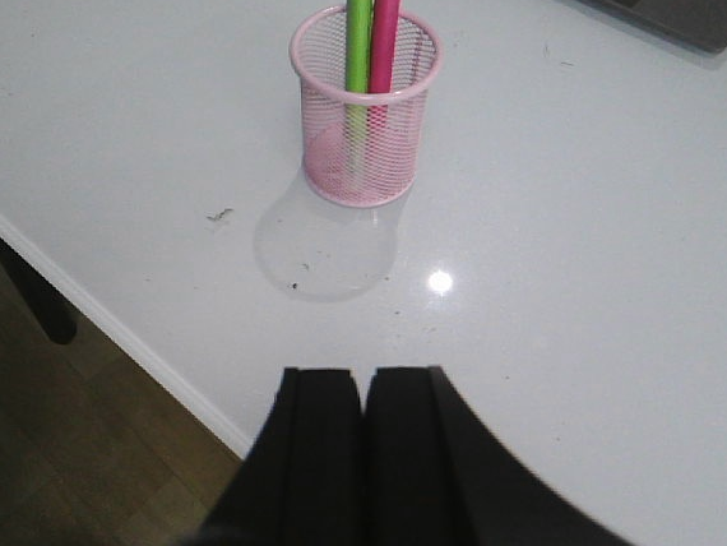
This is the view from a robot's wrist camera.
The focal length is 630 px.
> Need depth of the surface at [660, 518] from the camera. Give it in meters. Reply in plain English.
0.326 metres or so.
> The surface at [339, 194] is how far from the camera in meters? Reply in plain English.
Close to 0.420 metres.
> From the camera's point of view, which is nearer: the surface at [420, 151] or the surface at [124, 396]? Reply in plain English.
The surface at [420, 151] is the nearer one.
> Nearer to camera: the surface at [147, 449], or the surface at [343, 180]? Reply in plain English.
It's the surface at [343, 180].
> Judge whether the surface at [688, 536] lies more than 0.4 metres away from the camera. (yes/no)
no
